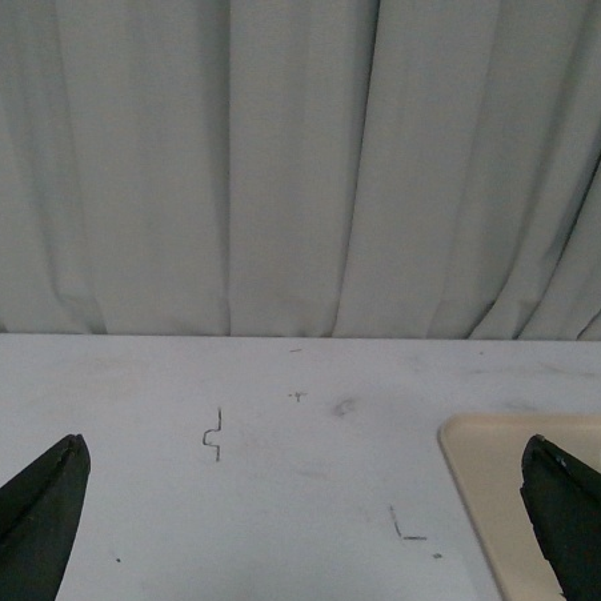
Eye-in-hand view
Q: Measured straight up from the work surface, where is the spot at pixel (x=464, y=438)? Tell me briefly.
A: Its height is 0 millimeters.
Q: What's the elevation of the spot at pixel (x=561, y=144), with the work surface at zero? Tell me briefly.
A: Its height is 230 millimeters.
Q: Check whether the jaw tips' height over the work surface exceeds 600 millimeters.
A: No
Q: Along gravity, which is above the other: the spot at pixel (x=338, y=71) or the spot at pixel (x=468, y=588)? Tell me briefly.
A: It's the spot at pixel (x=338, y=71).
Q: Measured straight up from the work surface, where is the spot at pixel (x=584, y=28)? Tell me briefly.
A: It's 321 millimeters up.
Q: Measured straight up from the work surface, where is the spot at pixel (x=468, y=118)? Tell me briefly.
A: Its height is 253 millimeters.
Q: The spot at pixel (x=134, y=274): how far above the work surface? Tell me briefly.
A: It's 94 millimeters up.
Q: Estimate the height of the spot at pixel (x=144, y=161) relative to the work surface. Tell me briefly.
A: It's 213 millimeters up.
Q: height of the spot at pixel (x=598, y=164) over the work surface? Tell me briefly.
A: Its height is 211 millimeters.
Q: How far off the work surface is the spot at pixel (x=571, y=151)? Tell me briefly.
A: It's 225 millimeters up.
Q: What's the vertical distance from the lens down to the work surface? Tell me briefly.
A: It's 331 millimeters up.
